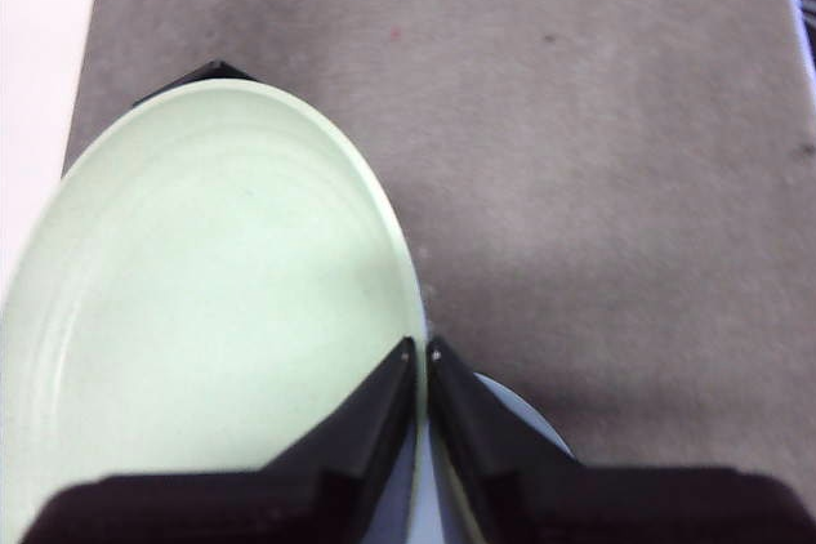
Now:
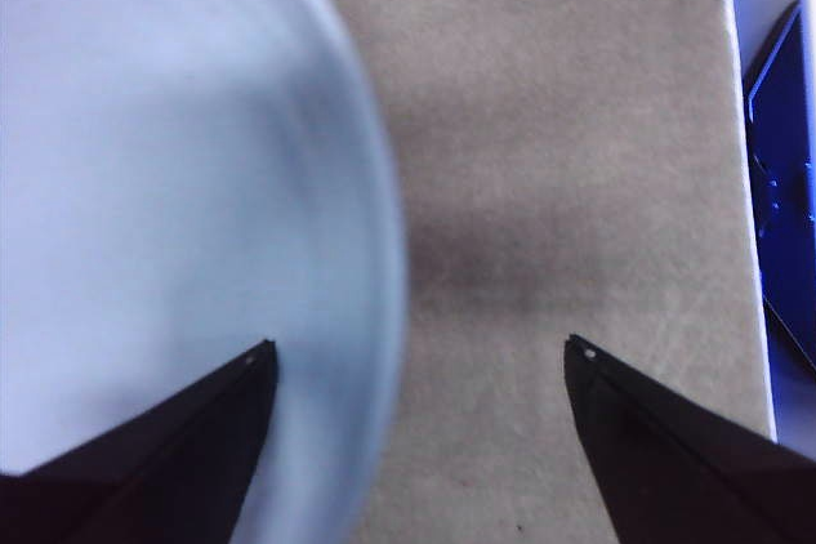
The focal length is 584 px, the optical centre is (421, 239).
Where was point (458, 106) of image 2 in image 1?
[561, 269]
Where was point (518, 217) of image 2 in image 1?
[620, 382]
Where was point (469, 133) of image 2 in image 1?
[572, 295]
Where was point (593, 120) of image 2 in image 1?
[698, 292]
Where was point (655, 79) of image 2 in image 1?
[762, 257]
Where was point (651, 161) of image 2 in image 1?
[761, 338]
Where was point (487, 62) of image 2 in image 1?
[591, 231]
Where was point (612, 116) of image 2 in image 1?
[718, 290]
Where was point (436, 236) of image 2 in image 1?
[534, 394]
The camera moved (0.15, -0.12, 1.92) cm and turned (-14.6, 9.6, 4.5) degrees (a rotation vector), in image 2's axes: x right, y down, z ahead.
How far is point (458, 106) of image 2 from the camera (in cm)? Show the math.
Same point in image 1: (561, 269)
Lens distortion: small
Corrected for the turn = (561, 269) rotated by (14.6, -9.6, -4.5) degrees = (458, 112)
Disparity in y = 112 - 106 = 6 px, too small to triangulate
Depth ~ 31.3 cm
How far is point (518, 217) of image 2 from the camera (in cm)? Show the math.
Same point in image 1: (620, 382)
Lens distortion: small
Corrected for the turn = (620, 382) rotated by (14.6, -9.6, -4.5) degrees = (516, 216)
Disparity in x = 516 - 518 = -2 px, too small to triangulate
Depth ~ 30.1 cm
